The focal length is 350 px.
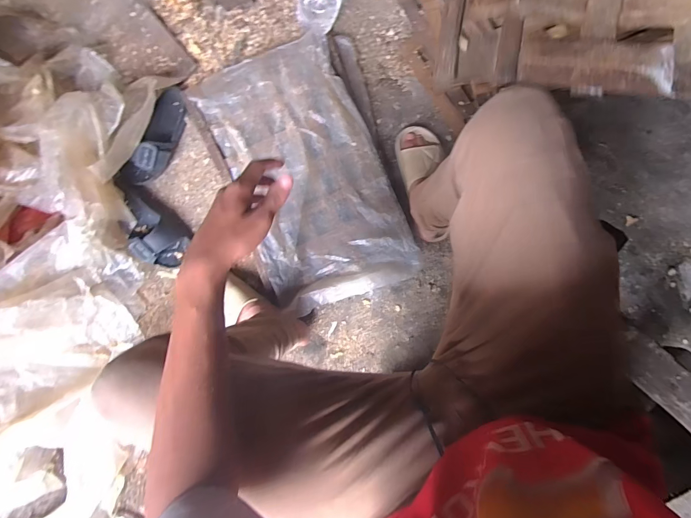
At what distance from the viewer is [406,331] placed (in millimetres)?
869

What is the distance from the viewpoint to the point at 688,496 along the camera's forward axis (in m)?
0.471

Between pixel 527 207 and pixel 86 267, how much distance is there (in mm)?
885

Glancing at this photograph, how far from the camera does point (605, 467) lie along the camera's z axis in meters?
0.257

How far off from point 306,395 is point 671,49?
46.6 centimetres

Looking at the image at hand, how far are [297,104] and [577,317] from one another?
0.691 m

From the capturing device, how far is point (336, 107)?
0.776m

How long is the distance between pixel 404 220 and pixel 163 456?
60.4 centimetres

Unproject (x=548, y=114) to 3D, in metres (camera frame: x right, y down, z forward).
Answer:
(0.202, -0.144, 0.339)

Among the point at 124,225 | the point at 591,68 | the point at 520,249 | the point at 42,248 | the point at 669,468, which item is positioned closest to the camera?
the point at 591,68

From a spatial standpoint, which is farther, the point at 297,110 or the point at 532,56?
the point at 297,110

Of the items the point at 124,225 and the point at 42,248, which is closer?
the point at 42,248

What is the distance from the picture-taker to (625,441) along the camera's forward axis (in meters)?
0.340

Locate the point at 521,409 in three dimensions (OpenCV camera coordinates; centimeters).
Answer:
(18.0, 15.4, 35.9)

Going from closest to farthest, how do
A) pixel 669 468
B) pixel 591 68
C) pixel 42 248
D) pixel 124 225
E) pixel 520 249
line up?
pixel 591 68, pixel 520 249, pixel 669 468, pixel 42 248, pixel 124 225

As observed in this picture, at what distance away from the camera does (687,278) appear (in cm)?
82.6

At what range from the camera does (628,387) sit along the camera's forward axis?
0.362 metres

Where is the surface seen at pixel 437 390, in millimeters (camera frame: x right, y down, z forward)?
(106, 151, 406)

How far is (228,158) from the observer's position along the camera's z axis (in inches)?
32.23

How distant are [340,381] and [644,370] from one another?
39.2 centimetres

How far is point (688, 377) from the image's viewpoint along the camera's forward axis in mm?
430

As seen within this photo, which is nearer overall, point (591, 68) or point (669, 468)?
point (591, 68)

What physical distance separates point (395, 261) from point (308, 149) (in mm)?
322
